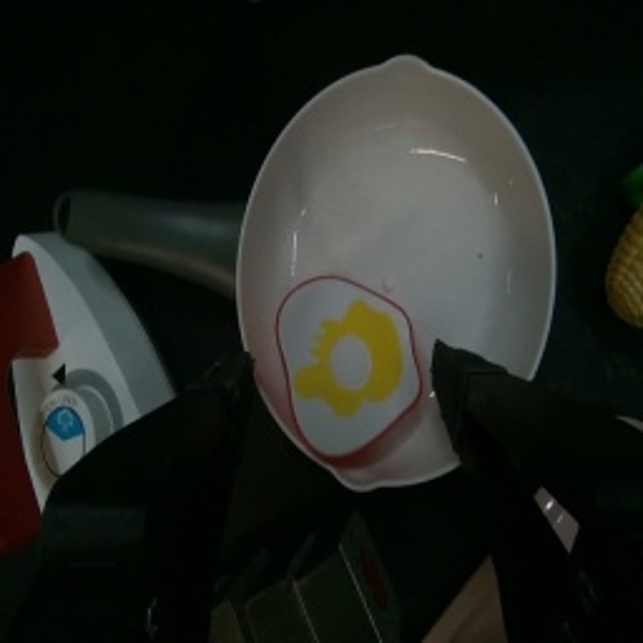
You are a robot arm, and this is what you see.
The surface at (114, 506) appears at a camera distance of 7.1 cm.
The surface at (89, 493) appears at a camera distance of 7.2 cm.
The surface at (583, 254) appears at a camera distance of 15.7 cm.
The surface at (483, 410) appears at a camera distance of 10.9 cm.
